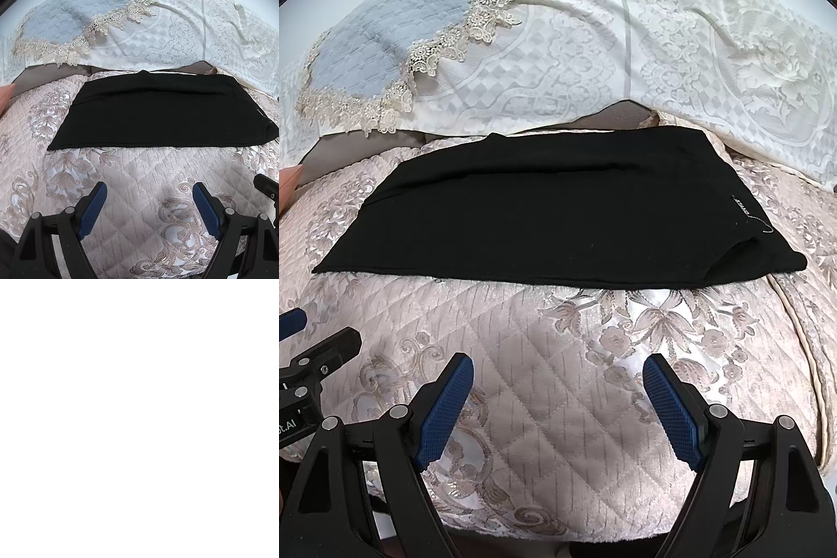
Q1. Which is nearer in depth, pixel (186, 242) or the pink quilted cover at (142, 171)?
A1. Pixel (186, 242) is nearer.

Q2. the depth at pixel (128, 115)?
A2. Pixel (128, 115) sits about 25.5 centimeters away.

Q3. Which of pixel (123, 168) and pixel (163, 79) is at the front, depth-wise?
A3. Should be pixel (123, 168).

